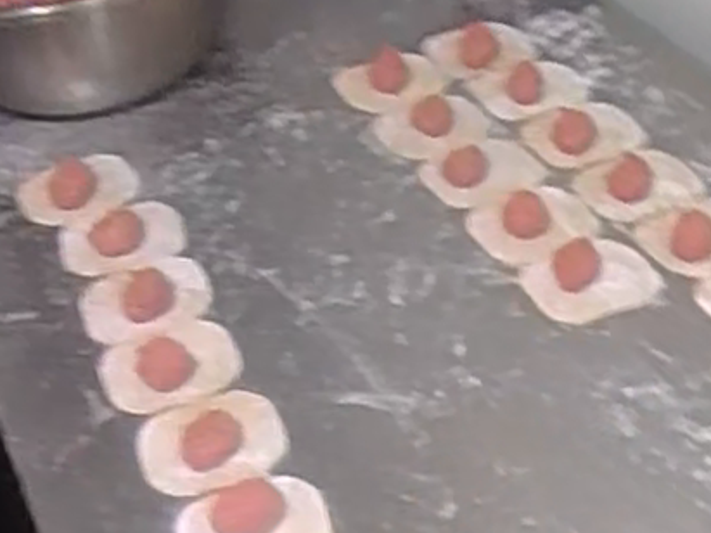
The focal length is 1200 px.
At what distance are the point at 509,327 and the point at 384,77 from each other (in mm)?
314

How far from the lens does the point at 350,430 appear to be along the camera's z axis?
72.8cm

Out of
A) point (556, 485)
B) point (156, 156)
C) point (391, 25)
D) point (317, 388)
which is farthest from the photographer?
point (391, 25)

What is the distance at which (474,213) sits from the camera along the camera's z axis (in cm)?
86.2

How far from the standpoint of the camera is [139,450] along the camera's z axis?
743 millimetres

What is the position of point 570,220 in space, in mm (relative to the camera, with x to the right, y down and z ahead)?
(151, -33, 840)

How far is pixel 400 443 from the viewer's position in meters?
0.710

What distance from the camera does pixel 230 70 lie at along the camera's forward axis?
3.423ft

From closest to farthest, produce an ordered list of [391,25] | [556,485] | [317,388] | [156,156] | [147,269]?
1. [556,485]
2. [317,388]
3. [147,269]
4. [156,156]
5. [391,25]

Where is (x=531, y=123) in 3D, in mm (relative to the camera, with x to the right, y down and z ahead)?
(138, -111, 937)

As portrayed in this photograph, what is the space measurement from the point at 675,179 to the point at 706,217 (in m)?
0.051

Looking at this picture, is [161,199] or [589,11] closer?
[161,199]

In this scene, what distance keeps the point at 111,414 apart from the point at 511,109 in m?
0.396

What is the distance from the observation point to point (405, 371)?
2.472 ft

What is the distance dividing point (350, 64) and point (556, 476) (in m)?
0.479

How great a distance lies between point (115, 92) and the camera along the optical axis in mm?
1011

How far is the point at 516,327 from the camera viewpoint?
0.775m

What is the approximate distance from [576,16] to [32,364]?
0.537 meters

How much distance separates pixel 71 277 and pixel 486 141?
322 millimetres

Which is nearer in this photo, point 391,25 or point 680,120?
point 680,120

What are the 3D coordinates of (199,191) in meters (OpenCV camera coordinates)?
(-0.115, -0.056, 0.927)

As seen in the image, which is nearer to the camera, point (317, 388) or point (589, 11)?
point (317, 388)

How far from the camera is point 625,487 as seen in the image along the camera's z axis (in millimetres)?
656
